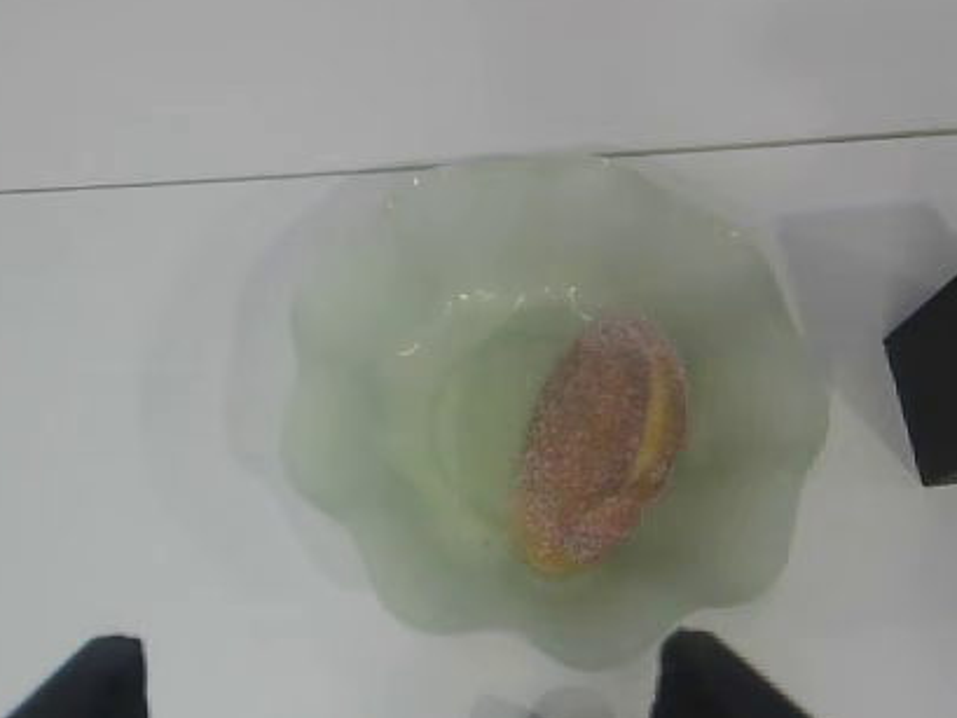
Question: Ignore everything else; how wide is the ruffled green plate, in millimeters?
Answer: About 212 mm.

